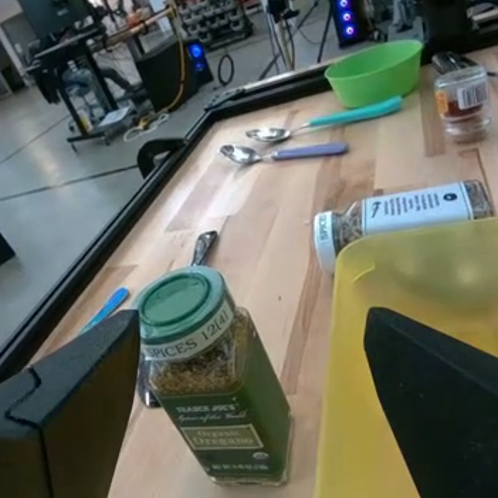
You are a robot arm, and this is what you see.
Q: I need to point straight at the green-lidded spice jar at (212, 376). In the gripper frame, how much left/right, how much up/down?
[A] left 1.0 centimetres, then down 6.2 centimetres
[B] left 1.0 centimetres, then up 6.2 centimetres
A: [A]
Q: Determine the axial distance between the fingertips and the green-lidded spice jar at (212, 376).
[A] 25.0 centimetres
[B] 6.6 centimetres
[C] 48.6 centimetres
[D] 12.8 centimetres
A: [B]
